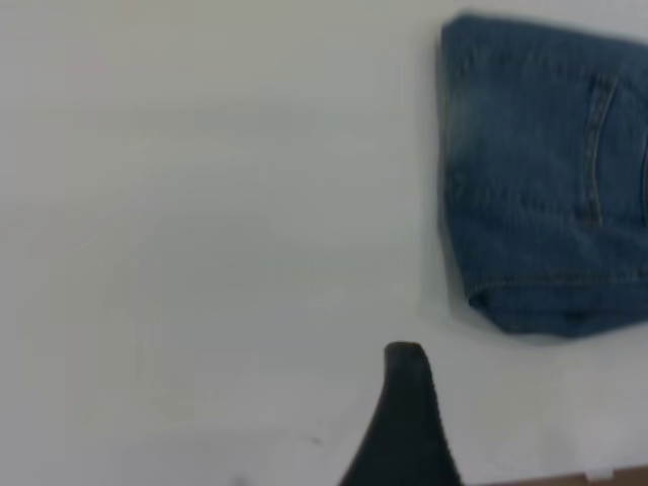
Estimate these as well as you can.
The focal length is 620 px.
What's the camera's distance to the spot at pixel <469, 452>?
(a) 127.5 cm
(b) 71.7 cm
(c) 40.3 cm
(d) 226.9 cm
c
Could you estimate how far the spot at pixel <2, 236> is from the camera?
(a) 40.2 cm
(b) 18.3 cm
a
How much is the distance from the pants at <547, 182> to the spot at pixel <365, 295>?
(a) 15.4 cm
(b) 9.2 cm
a
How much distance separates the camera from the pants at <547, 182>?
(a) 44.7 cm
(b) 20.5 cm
a
